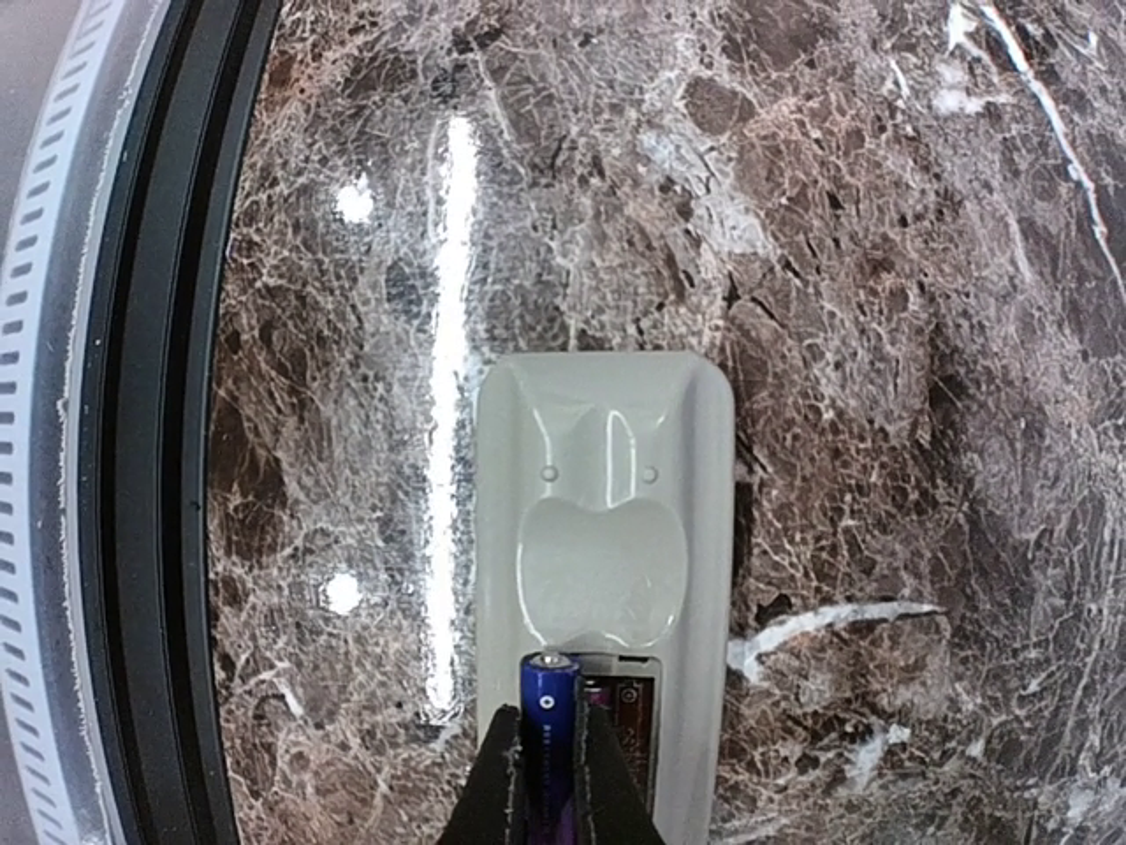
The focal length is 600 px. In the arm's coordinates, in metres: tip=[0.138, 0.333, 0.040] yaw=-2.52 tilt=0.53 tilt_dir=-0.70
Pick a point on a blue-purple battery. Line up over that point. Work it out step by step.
Blue-purple battery: pixel (549, 673)
Where the gripper would land: (548, 729)
Gap right in the picture ≈ 0.002 m
Gap up in the picture ≈ 0.012 m
Picture right, in the arm's axes = (cos(yaw), sin(yaw)) = (cos(-2.52), sin(-2.52)) = (-0.813, -0.582)
Picture up, in the arm's axes = (-sin(yaw), cos(yaw)) = (0.582, -0.813)
Move = gap right · picture right + gap up · picture up = 0.002 · (-0.813, -0.582) + 0.012 · (0.582, -0.813) = (0.005, -0.011) m
Goal = tip + move = (0.138, 0.333) + (0.005, -0.011) = (0.143, 0.322) m
Length of the move = √(0.005² + (-0.011)²) = 0.012 m
Lined up already (within 0.02 m)? 0.012 < 0.02, so yes
